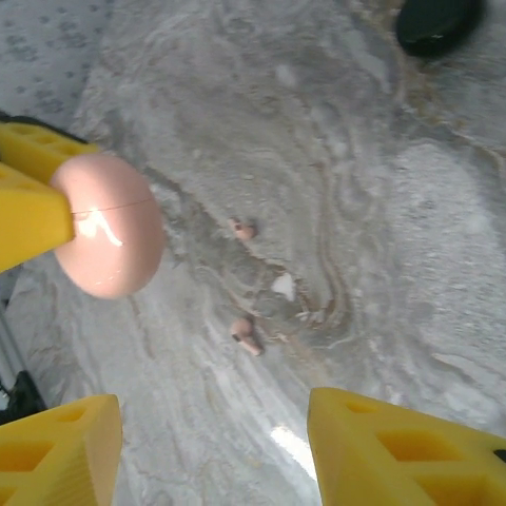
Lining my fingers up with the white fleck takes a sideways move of 5.3 cm to the right.
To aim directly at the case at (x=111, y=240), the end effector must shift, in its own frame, up.
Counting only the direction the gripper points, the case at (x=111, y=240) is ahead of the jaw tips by 4.5 cm.
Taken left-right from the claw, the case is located 3.1 cm to the left.
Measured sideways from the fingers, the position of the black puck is 13.2 cm to the right.
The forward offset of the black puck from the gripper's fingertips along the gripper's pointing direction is 20.3 cm.
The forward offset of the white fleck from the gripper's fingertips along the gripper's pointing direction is 19.3 cm.
